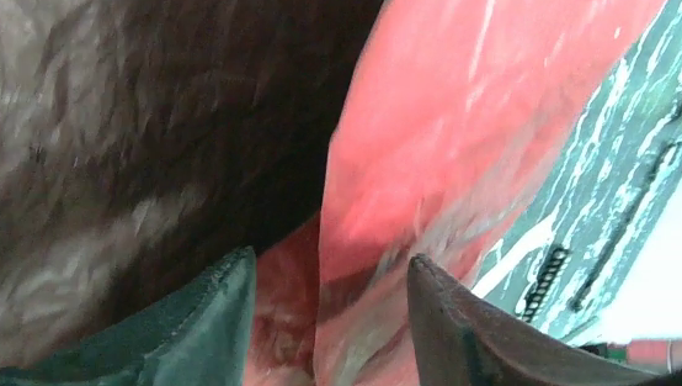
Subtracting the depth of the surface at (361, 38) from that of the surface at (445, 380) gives -9.7 cm.
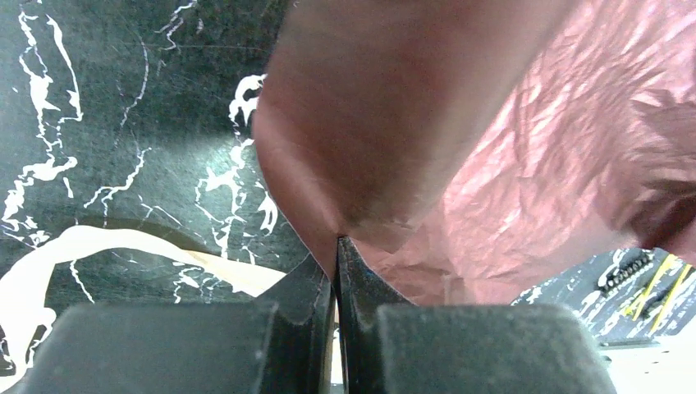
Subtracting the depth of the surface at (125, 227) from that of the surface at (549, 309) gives -16.7 cm.
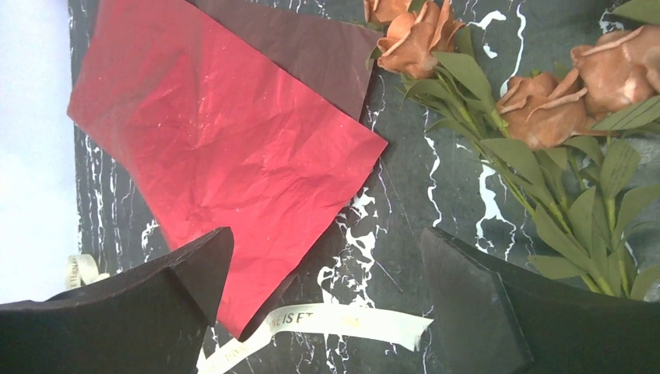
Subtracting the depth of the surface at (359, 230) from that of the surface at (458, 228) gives -4.5 cm.
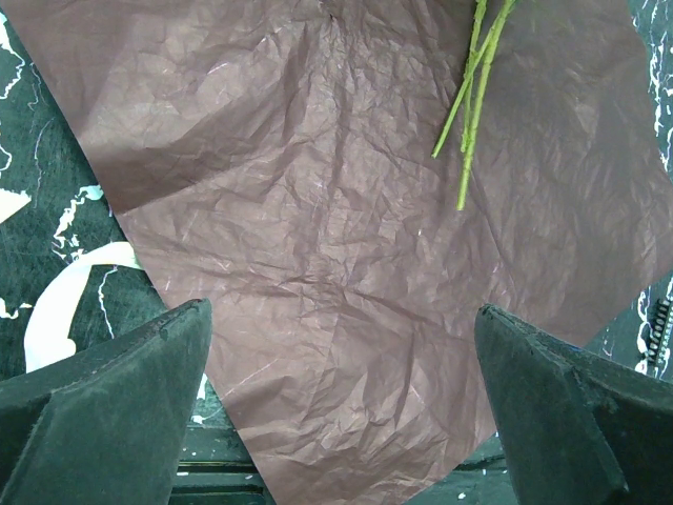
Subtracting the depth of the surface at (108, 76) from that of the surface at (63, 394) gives -20.0 cm.
